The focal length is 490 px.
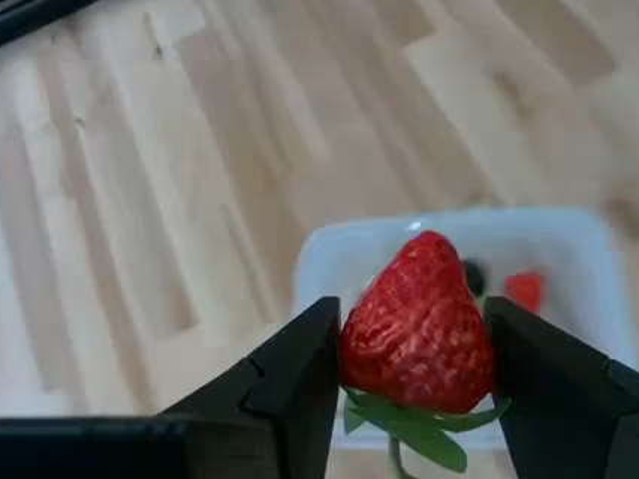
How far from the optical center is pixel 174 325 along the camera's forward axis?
1.139ft

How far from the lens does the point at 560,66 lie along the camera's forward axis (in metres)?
0.34

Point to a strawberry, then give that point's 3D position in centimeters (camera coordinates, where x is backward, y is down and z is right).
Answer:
[416,331], at (-8.9, 1.7, 1.8)

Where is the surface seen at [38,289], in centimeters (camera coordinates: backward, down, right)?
(-38.3, 3.7, -20.6)

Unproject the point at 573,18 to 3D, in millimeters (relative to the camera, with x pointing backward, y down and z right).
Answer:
(-350, -170, 195)

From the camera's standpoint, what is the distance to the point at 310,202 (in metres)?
0.35

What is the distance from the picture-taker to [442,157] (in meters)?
0.34

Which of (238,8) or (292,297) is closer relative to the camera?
(292,297)

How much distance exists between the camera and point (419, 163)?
342 mm

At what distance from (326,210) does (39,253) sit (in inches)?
8.83

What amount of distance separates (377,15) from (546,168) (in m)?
0.19

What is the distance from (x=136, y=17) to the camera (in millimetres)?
456

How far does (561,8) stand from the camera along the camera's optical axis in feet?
1.17

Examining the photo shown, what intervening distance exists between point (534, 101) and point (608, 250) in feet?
0.40

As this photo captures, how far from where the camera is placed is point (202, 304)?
1.140 feet

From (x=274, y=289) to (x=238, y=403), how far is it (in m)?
0.28

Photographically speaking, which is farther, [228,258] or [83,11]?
[83,11]

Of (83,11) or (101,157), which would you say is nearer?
(101,157)
